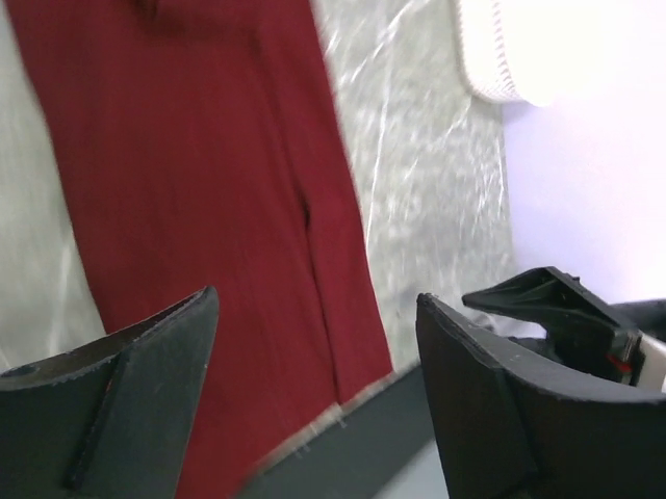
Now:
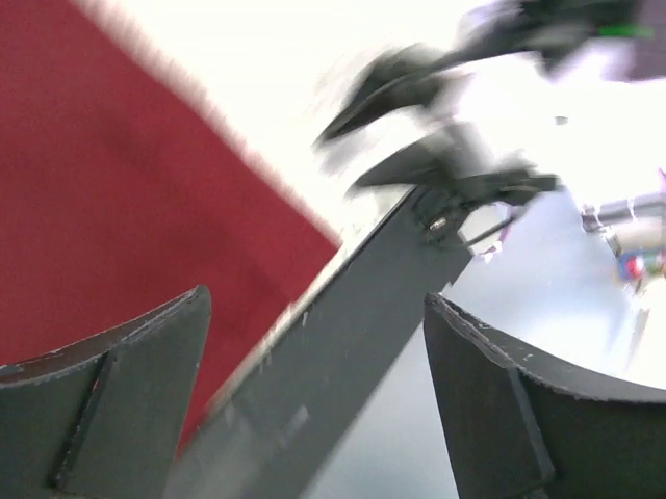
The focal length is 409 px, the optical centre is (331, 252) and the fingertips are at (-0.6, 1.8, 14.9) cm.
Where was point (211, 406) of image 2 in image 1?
[254, 472]
